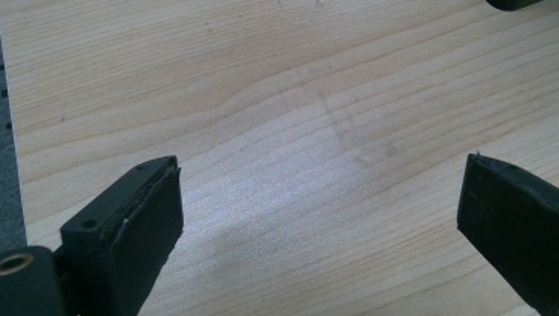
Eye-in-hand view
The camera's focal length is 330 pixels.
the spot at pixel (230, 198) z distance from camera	0.15 m
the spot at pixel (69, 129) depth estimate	0.16 m
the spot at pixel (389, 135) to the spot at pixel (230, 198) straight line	0.08 m
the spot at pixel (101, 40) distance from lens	0.18 m
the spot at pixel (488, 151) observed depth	0.16 m
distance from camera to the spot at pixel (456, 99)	0.17 m
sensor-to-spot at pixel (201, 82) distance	0.17 m
